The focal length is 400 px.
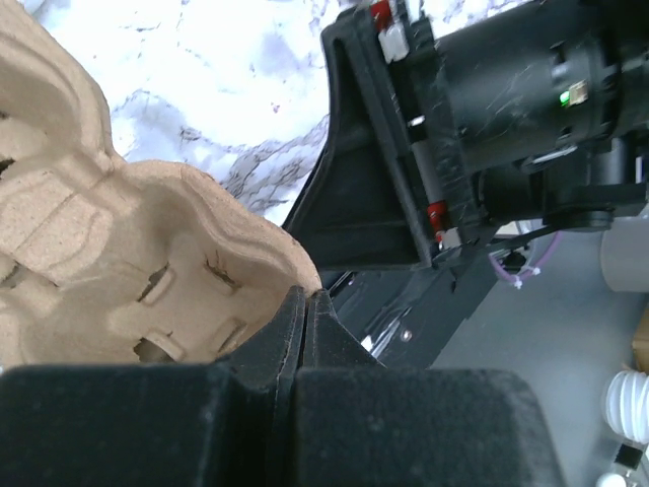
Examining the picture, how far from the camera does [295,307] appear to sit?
0.120 m

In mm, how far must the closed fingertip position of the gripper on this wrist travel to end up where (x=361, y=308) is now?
193

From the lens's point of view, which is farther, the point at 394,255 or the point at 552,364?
the point at 552,364

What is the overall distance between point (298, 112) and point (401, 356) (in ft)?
0.737

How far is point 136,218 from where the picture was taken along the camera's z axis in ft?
0.488

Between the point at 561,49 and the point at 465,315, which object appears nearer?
the point at 561,49

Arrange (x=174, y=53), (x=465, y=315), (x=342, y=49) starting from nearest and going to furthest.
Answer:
1. (x=342, y=49)
2. (x=174, y=53)
3. (x=465, y=315)

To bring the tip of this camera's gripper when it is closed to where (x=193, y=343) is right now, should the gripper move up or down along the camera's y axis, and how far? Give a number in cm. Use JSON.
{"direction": "down", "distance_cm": 2.3}

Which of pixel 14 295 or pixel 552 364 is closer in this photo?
pixel 14 295

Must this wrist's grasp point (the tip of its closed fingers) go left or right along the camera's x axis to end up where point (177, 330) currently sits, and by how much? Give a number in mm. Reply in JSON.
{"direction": "left", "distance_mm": 59}

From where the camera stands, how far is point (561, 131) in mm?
142

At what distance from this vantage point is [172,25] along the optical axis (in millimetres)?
256

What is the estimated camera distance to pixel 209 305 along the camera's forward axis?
0.561 feet

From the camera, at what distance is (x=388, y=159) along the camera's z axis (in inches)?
5.64

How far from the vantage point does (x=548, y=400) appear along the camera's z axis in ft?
1.577

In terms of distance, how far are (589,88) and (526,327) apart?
1.270ft

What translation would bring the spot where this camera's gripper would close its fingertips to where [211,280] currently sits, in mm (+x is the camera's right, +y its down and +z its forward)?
(-43, -5, 20)

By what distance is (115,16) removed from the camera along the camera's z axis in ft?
0.782

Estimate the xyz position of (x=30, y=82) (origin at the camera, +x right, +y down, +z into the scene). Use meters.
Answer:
(-0.100, -0.056, 0.132)

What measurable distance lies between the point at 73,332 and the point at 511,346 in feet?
1.409

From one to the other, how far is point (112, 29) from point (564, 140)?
253mm

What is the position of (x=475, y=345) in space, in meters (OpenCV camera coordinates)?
(0.153, 0.100, 0.409)

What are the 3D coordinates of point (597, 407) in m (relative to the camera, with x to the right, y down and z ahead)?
(0.373, 0.219, 0.542)

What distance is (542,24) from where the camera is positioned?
132 mm

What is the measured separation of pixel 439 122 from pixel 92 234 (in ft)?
0.412

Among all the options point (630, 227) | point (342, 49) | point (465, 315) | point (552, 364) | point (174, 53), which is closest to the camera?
point (342, 49)

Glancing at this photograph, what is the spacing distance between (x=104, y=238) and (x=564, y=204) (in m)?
0.322
